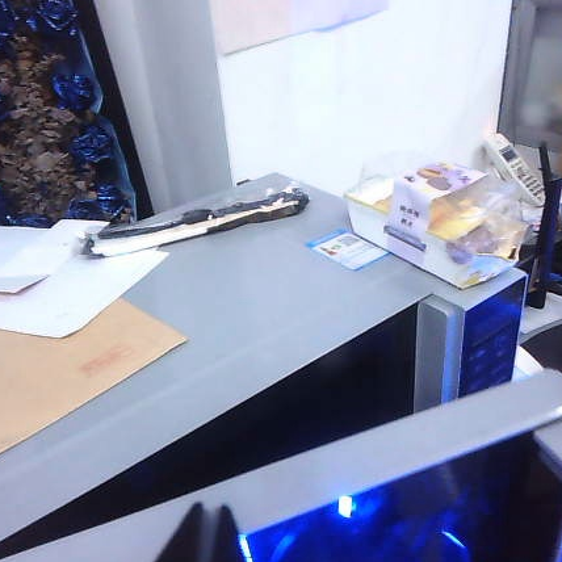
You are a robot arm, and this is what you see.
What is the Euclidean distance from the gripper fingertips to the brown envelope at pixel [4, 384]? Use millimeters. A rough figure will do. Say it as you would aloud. Three hundred thirty-five millimetres.
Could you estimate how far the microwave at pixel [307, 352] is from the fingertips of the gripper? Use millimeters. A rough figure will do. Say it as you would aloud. Three hundred two millimetres.
